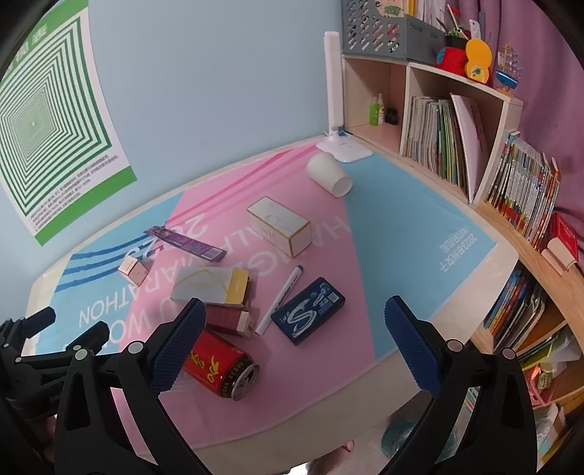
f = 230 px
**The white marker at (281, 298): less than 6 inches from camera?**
No.

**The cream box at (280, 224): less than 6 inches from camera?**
No.

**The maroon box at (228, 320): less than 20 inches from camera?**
Yes.

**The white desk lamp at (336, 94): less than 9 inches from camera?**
No.

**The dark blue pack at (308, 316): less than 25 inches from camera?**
Yes.

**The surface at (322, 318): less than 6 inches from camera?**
No.

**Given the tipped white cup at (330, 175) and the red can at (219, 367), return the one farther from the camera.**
The tipped white cup.

